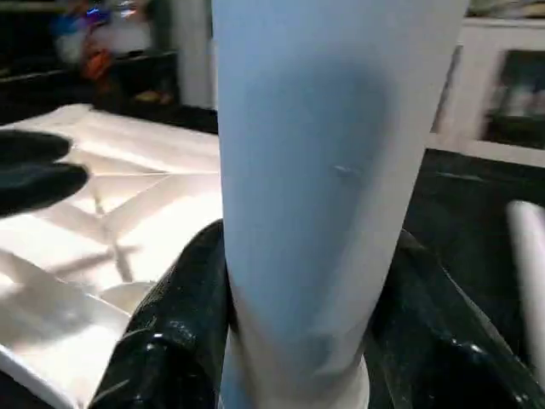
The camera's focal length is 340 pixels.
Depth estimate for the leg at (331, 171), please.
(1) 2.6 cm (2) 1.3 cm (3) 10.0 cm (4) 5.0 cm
4
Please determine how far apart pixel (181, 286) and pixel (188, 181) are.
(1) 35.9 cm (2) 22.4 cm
1
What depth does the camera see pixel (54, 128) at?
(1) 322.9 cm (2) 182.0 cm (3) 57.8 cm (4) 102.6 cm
3
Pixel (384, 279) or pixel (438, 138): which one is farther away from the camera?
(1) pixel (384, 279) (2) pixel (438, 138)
2
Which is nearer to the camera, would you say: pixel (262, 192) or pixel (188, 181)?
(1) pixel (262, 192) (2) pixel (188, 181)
1
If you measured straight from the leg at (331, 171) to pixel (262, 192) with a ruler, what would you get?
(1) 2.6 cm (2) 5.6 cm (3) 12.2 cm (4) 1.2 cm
4
